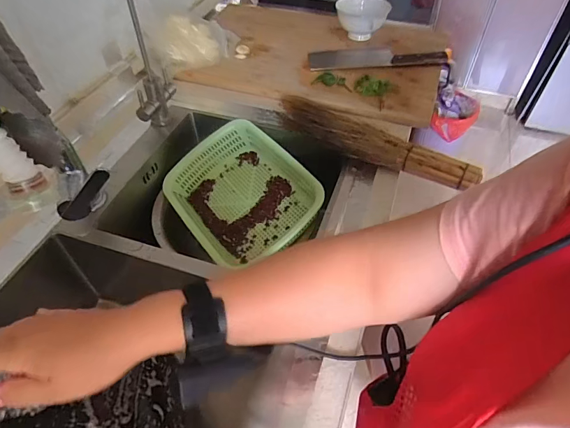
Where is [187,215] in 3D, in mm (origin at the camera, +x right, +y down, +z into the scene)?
(-181, 3, 727)

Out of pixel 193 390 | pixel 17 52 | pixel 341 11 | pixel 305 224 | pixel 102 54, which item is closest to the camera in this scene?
pixel 193 390

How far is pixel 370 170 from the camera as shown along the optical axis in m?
0.679

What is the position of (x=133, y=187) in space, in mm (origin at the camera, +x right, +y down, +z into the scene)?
(-276, -49, 715)

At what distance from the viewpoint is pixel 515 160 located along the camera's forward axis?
2.426 m

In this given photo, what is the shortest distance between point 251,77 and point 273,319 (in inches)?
26.28

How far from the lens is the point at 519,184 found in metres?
0.276

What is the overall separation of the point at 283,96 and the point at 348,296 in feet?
1.922

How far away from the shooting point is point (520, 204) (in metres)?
0.266

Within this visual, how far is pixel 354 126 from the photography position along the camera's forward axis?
691mm

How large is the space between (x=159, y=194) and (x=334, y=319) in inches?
19.68

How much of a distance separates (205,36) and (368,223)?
0.548 meters

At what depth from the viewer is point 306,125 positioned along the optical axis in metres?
0.711

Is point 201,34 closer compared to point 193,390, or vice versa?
point 193,390

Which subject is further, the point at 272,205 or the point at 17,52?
the point at 272,205

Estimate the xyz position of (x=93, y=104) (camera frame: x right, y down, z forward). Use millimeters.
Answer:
(-377, -215, 769)

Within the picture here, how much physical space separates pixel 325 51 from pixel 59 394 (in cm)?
88.3

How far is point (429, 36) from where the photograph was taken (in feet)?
3.633

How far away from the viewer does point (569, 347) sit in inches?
8.23

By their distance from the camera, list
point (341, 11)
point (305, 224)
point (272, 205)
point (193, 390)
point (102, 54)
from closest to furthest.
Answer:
1. point (193, 390)
2. point (305, 224)
3. point (272, 205)
4. point (102, 54)
5. point (341, 11)

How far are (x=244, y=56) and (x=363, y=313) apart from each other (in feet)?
2.519

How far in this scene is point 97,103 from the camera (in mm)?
778

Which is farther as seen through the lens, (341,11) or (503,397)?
(341,11)
